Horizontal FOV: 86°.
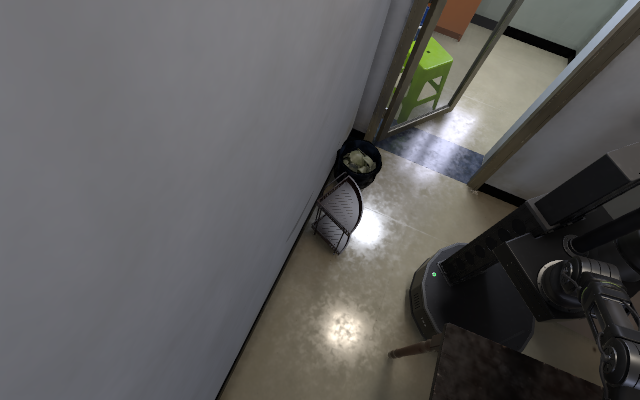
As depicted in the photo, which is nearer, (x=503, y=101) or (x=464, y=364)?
(x=464, y=364)

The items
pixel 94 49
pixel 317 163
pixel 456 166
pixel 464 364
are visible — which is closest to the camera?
pixel 94 49

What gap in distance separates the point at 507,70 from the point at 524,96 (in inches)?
11.84

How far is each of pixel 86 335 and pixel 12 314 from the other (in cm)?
12.6

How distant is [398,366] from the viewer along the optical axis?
177.2 cm

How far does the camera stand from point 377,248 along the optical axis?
206.3 cm

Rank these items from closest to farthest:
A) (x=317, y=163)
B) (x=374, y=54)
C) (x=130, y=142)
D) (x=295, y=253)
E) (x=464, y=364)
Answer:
(x=130, y=142)
(x=464, y=364)
(x=317, y=163)
(x=374, y=54)
(x=295, y=253)

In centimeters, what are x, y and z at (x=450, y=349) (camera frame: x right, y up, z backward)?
(42.3, -48.4, -112.0)

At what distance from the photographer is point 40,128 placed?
233mm

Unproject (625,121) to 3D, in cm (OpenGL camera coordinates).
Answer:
(140.4, 36.1, -158.9)

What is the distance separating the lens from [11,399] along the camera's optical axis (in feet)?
1.035

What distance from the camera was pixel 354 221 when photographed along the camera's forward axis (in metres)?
1.772

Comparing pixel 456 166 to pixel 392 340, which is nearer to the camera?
pixel 392 340

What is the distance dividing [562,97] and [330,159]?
1.139 meters

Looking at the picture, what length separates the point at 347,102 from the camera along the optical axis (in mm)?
1609

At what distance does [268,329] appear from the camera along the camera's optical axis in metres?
1.782

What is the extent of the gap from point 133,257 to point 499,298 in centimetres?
179.5

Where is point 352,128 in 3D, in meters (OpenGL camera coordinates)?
(0.222, 0.487, -2.357)

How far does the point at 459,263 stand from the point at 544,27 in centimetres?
264.5

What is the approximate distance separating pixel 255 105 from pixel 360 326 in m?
1.551

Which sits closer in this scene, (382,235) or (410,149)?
(382,235)

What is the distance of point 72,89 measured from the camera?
0.244 m

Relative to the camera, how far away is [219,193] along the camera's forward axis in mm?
584
